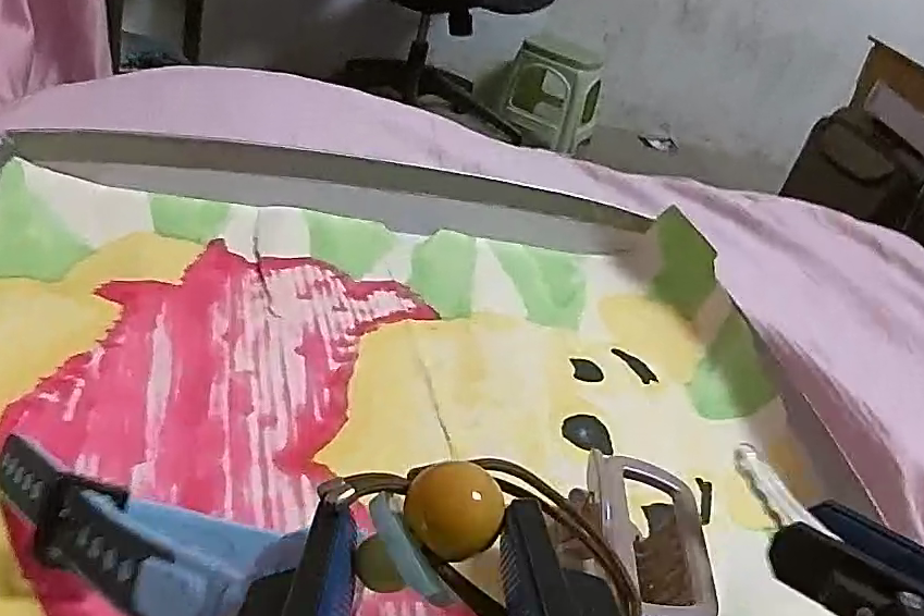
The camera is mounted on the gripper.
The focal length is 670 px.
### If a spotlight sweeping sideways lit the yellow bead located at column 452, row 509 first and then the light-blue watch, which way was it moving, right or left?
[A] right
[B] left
[B]

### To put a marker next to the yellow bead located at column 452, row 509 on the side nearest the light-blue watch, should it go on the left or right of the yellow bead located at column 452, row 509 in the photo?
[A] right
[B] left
[B]

